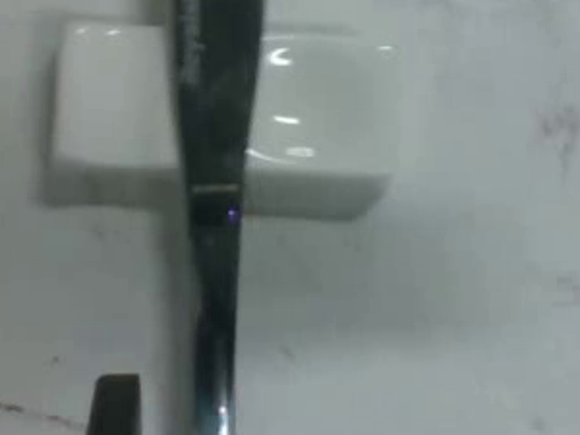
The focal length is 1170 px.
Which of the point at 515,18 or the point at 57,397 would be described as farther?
the point at 515,18

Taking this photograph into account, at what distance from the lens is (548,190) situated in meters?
0.26

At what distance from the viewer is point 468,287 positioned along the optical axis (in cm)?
25.2

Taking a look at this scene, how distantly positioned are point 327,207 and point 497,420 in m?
0.06

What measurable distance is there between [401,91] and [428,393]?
2.53 inches

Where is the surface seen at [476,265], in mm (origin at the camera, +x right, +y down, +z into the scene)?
(39, 10, 253)

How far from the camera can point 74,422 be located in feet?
0.78

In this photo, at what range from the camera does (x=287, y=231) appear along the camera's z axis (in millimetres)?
249

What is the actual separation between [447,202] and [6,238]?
9.4cm

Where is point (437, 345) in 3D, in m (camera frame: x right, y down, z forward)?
(0.031, 0.027, 0.250)

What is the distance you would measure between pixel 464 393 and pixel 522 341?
0.66 inches

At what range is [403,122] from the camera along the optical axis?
25.4 cm

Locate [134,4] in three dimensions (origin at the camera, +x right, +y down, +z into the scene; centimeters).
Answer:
(-3.4, -4.6, 25.0)

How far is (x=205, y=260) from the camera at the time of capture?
0.23m

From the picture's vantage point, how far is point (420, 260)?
251 mm

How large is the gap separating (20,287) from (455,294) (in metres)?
0.09

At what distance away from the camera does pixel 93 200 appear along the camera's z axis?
0.800 feet

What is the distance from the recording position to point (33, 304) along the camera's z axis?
0.787ft

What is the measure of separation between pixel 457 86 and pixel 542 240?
0.04 metres
